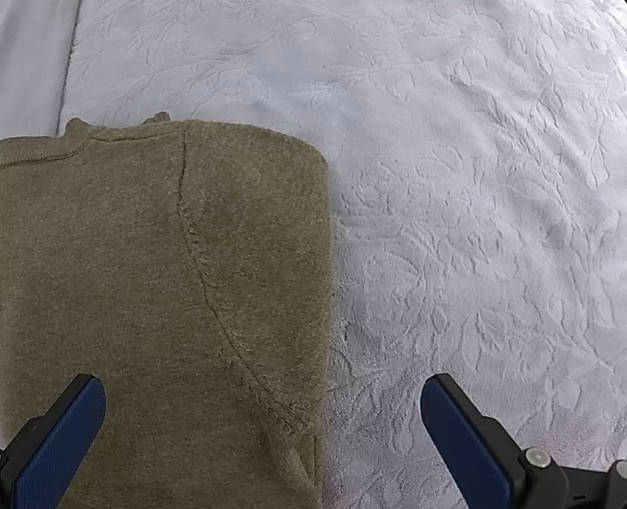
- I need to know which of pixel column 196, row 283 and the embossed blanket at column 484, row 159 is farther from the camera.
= embossed blanket at column 484, row 159
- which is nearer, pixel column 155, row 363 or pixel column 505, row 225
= pixel column 155, row 363
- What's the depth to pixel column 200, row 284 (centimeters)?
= 18.8
